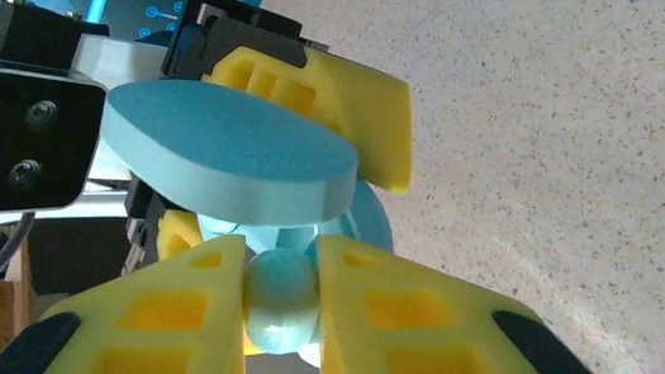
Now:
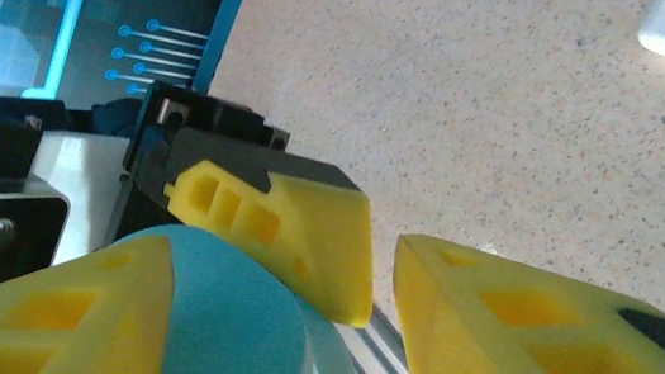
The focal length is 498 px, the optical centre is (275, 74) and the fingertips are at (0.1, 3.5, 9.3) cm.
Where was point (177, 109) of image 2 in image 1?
[215, 13]
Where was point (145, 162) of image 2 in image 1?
[182, 59]
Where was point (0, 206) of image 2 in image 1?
[44, 86]
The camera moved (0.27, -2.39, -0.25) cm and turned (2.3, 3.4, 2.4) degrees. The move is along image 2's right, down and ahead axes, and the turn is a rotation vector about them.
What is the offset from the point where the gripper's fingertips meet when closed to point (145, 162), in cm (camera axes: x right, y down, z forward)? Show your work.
In image 1: (182, 59)
Lens distortion: small
Corrected for the turn = (182, 59) rotated by (-2.3, -3.4, -2.4) degrees = (151, 84)
Parallax in y = 84 - 162 = -78 px
Pixels from centre = 84 - 74 = 10 px
Depth = (focal length * move down - pixels from centre * move ahead) / parallax = (498 * (-2.39) - 10 * (-0.25)) / (-78) = (-1190.22 - (-2.5)) / (-78) = -1187.72 / (-78) = 15.2 cm
Right of the camera = (x - centre x) * depth / focal length = (145 - 275) * 15.2 / 498 = -4.0 cm
Down from the camera = (y - centre y) * depth / focal length = (162 - 74) * 15.2 / 498 = 2.7 cm
Offset = (right, down, depth) - fingertips = (-4.0, 2.7, 15.2) - (0.1, 3.5, 9.3) = (-4.1, -0.8, 5.9) cm
If I closed now, would that point be between the fingertips? no
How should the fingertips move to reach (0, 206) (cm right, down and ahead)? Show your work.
In image 1: (44, 86)
Lens distortion: small
Corrected for the turn = (44, 86) rotated by (-2.3, -3.4, -2.4) degrees = (8, 117)
Parallax in y = 117 - 206 = -89 px
Pixels from centre = 117 - 74 = 43 px
Depth = (focal length * move down - pixels from centre * move ahead) / parallax = (498 * (-2.39) - 43 * (-0.25)) / (-89) = (-1190.22 - (-10.75)) / (-89) = -1179.47 / (-89) = 13.3 cm
Right of the camera = (x - centre x) * depth / focal length = (0 - 275) * 13.3 / 498 = -7.3 cm
Down from the camera = (y - centre y) * depth / focal length = (206 - 74) * 13.3 / 498 = 3.5 cm
Offset = (right, down, depth) - fingertips = (-7.3, 3.5, 13.3) - (0.1, 3.5, 9.3) = (-7.4, 0.0, 4.0) cm
If I closed now, would that point be between the fingertips? no
